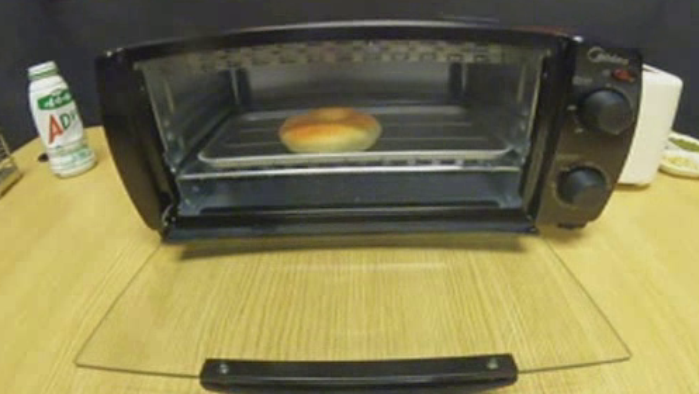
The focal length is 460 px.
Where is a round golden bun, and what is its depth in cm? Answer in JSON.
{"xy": [329, 131], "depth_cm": 32.0}
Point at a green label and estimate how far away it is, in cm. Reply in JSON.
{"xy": [61, 120], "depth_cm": 46.4}
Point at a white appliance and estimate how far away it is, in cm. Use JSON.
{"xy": [656, 124], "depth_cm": 37.7}
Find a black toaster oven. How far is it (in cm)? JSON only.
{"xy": [599, 141], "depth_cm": 27.5}
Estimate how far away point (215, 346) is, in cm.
26.4
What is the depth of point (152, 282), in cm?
31.5
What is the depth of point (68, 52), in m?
0.778
